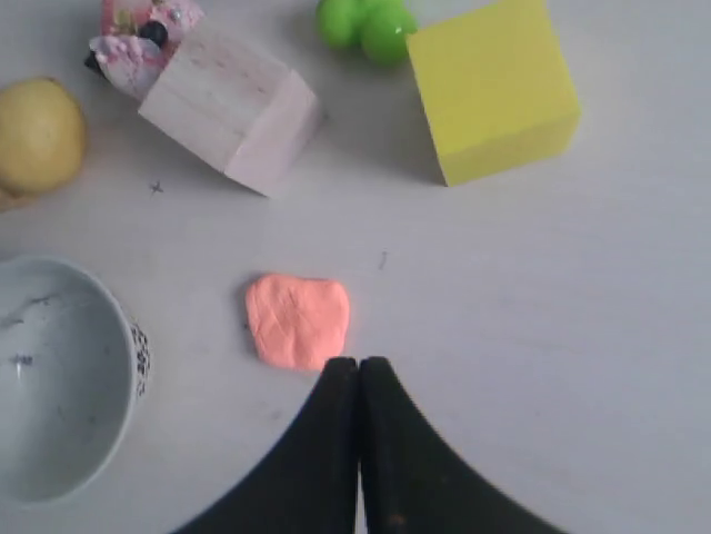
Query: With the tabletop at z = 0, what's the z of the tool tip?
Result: about 175 millimetres
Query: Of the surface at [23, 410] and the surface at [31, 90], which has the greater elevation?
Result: the surface at [31, 90]
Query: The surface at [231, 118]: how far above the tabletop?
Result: about 62 millimetres
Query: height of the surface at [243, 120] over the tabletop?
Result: about 62 millimetres
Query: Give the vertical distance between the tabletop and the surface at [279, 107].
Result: about 55 millimetres
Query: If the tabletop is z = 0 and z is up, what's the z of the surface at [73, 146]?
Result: about 27 millimetres
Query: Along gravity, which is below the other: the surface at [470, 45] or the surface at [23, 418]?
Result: the surface at [23, 418]
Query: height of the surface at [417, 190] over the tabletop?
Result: about 0 millimetres
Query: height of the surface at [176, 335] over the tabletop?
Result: about 0 millimetres
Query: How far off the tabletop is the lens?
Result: about 295 millimetres
